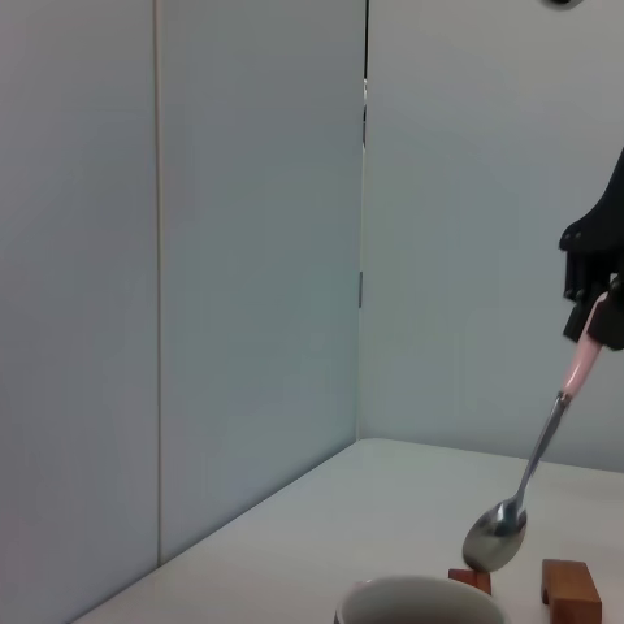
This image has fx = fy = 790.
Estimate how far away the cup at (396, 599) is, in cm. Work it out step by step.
Real span ≈ 6.9 cm
Opposite edges: (342, 599), (493, 599)
Span in the image = 493 - 342 = 151 px
Distance from the camera = focal length * real span / span in the image = 790 * 6.9 / 151 = 36.1 cm
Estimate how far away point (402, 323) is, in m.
0.952
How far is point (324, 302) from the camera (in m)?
0.871
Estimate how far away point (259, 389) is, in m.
0.745
